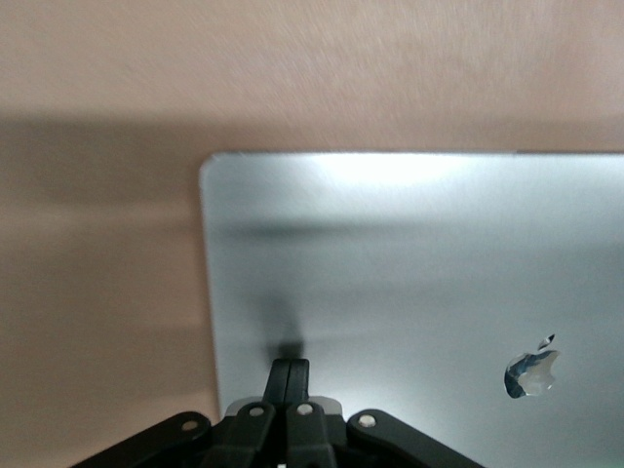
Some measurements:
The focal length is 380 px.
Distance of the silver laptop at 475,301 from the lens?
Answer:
Around 17.8 centimetres.
